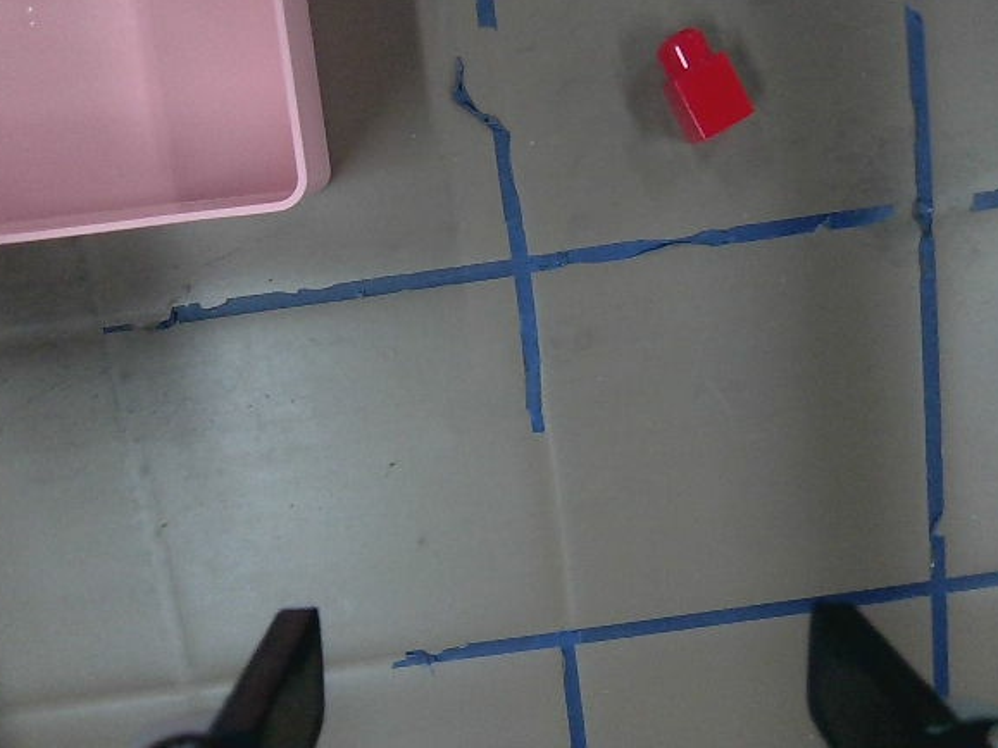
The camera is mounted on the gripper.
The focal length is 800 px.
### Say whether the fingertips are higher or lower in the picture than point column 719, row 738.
In the picture, the fingertips appear higher than point column 719, row 738.

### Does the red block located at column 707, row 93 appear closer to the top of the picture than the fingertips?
Yes.

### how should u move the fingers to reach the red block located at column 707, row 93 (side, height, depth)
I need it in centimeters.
Should be 9.6 cm to the right, 15.5 cm up and 28.4 cm forward.

